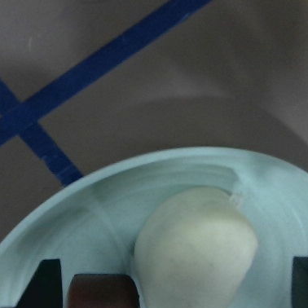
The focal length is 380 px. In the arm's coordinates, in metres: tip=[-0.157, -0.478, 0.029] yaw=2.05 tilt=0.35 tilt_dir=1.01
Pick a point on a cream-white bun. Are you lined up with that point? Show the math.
Cream-white bun: pixel (195, 249)
Where the gripper would land: (173, 267)
Offset right in the picture: about 0.008 m
Offset up in the picture: about 0.012 m
Picture right, in the arm's axes = (cos(yaw), sin(yaw)) = (cos(2.05), sin(2.05)) = (-0.461, 0.887)
Picture up, in the arm's axes = (-sin(yaw), cos(yaw)) = (-0.887, -0.461)
Move = offset right * picture right + offset up * picture up = 0.008 * (-0.461, 0.887) + 0.012 * (-0.887, -0.461) = (-0.014, 0.002) m
Target = tip + move = (-0.157, -0.478) + (-0.014, 0.002) = (-0.171, -0.476) m
Distance to move = sqrt((-0.014)^2 + 0.002^2) = 0.014 m
Lined up (within 0.02 m)? 0.014 < 0.02, so yes
